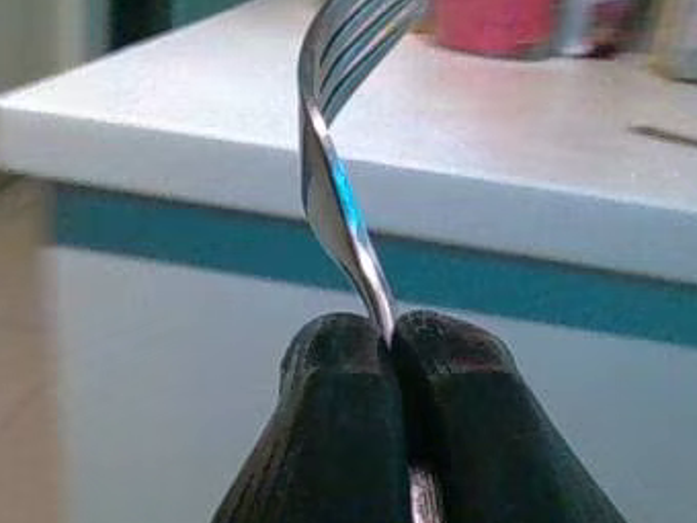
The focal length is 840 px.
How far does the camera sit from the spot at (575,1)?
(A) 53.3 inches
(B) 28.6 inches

B

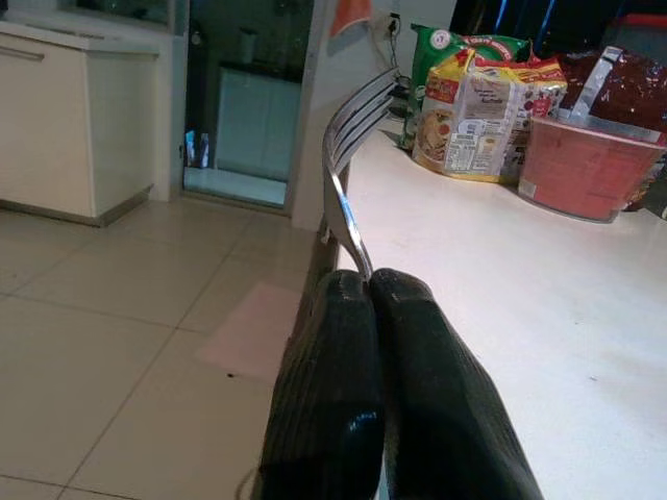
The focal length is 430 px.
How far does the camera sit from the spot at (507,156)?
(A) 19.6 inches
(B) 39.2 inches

A

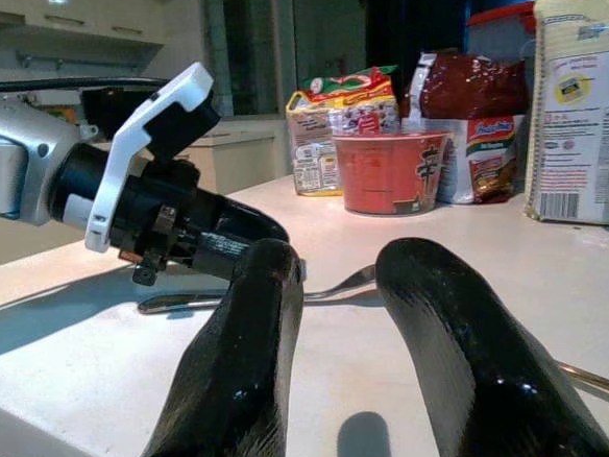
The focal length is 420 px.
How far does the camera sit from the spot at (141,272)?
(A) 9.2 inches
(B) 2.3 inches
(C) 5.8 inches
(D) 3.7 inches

A

